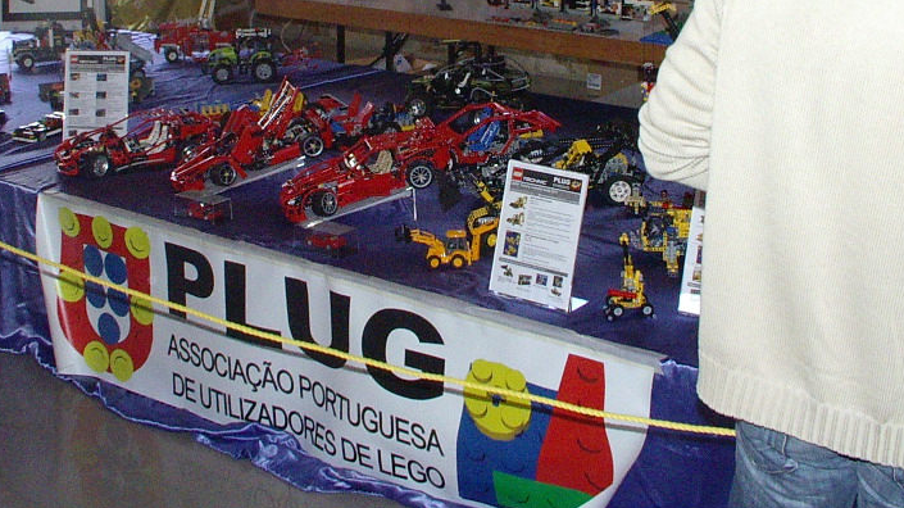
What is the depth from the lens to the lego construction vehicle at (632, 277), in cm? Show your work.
Edge pixels: (622, 233), (650, 317)
Real size across the line of sight ≈ 18.5 cm
Apparent size = √((650 − 622)² + (317 − 233)²) = 89 px
Focal length ≈ 1440 px
Depth = focal length × real size ÷ apparent size = 1440 × 18.5 ÷ 89 = 299.3 cm
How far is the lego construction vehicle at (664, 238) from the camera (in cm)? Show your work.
Edge pixels: (666, 191), (666, 269)
Real size across the line of sight ≈ 18.1 cm
Apparent size = 269 − 191 = 78 px
Depth = focal length × real size ÷ apparent size = 1440 × 18.1 ÷ 78 = 334.2 cm
